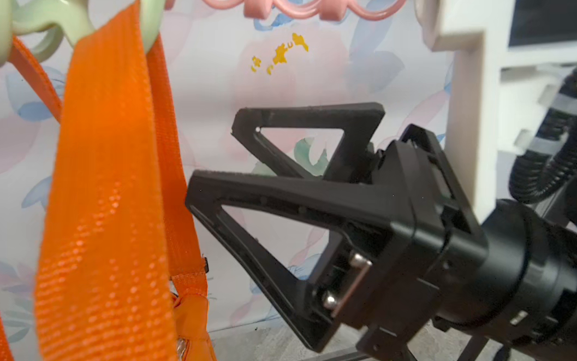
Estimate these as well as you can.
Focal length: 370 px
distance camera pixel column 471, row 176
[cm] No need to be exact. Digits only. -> 16
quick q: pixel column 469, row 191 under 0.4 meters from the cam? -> Yes.
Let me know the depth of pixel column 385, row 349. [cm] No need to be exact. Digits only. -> 16
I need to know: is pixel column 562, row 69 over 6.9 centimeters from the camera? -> Yes.
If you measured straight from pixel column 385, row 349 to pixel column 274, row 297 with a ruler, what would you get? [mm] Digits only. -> 50
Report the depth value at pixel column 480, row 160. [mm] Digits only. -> 153
